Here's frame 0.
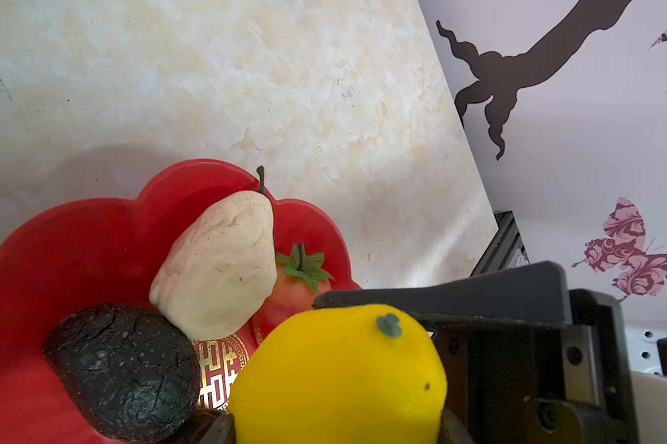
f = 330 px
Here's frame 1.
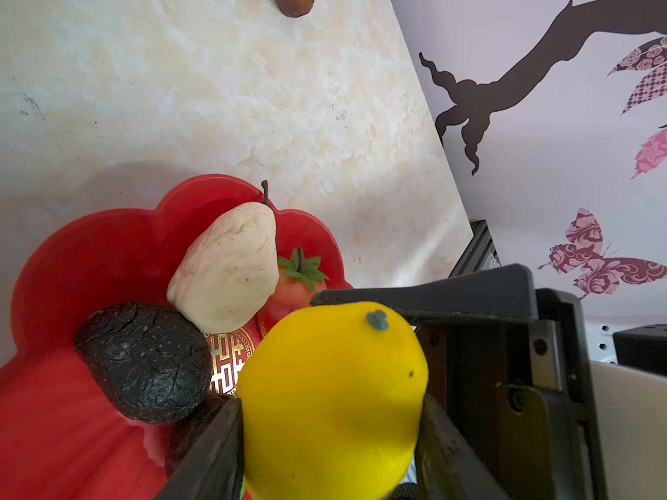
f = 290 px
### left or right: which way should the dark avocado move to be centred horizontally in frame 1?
right

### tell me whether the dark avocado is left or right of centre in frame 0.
left

